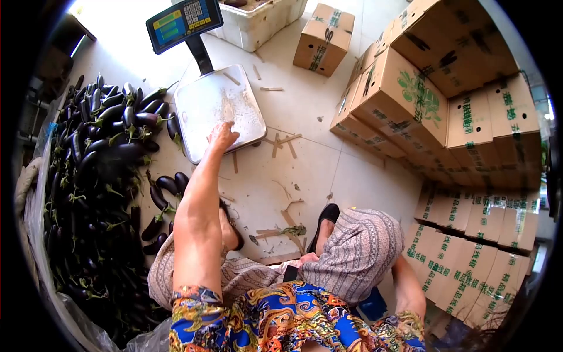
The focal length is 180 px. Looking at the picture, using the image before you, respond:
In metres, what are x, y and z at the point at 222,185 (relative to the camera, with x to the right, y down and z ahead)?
(-0.251, 0.031, 0.670)

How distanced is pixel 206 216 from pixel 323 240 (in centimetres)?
47.1

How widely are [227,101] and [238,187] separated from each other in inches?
12.78

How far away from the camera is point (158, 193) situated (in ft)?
2.008

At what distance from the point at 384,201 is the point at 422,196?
10.17 inches

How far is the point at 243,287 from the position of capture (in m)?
0.365

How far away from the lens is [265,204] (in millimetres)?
687

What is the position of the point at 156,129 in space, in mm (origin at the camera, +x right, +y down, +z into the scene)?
(-541, -200, 582)

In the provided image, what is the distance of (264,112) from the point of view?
695 millimetres

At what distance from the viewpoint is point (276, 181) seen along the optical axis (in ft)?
2.260

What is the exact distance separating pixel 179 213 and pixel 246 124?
416 millimetres

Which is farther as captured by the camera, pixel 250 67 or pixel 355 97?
pixel 250 67

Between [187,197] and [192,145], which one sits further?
[192,145]

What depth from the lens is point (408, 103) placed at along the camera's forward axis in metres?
0.378

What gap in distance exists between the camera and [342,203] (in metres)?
0.724

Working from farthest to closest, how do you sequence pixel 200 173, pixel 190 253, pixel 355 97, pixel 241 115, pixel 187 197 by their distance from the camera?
pixel 241 115
pixel 355 97
pixel 200 173
pixel 187 197
pixel 190 253

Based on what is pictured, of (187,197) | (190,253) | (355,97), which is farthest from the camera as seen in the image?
(355,97)

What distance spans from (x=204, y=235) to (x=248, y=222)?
438 mm

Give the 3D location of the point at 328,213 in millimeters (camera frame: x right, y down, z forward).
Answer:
(164, 142, 688)

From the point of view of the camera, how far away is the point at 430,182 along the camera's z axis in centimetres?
72.2

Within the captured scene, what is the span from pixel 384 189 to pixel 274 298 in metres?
0.689

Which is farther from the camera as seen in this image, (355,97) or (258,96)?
(258,96)

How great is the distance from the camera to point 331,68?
621 mm
